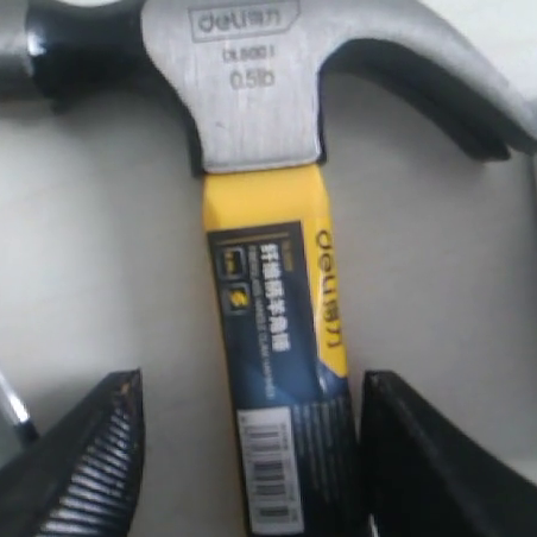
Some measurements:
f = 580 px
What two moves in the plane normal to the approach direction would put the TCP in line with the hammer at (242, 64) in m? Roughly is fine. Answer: left: 0.00 meters / up: 0.07 meters
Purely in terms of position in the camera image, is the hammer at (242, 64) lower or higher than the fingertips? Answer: higher
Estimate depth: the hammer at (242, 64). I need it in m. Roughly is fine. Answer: 0.10 meters
